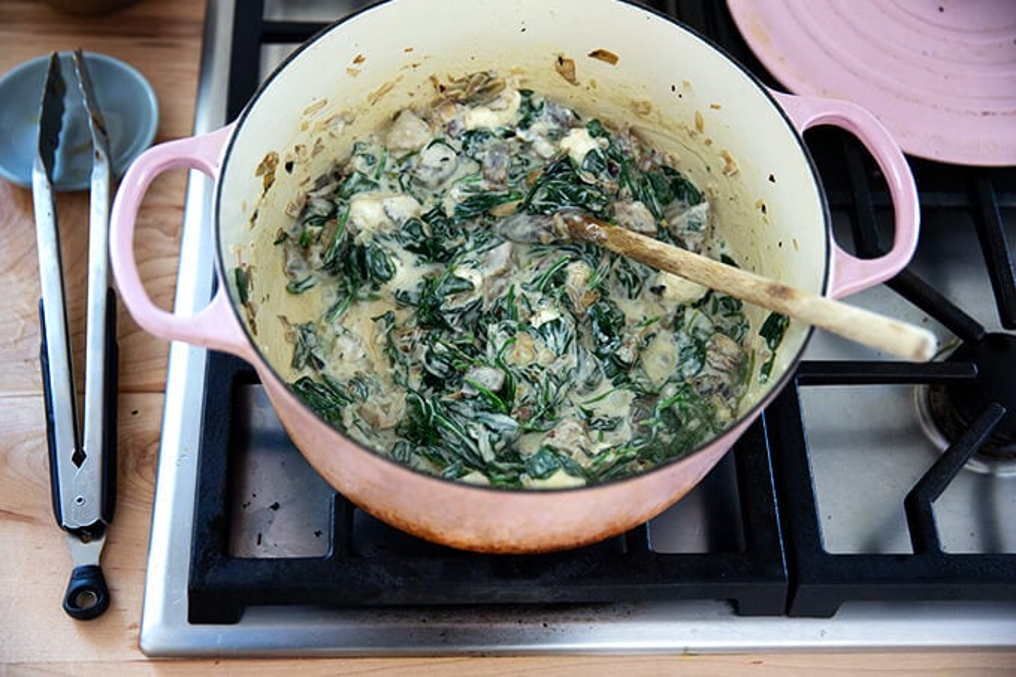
The width of the metal tongs is 39 mm.
The span of the metal tongs along its longest direction is 284 mm.
At full length, the tong handle at <108, 438> measures close to 124 mm.
The real width of the pot's side handle at <124, 260> is roughly 51 mm.
For the spinach artichoke dip, the width is 252 mm.
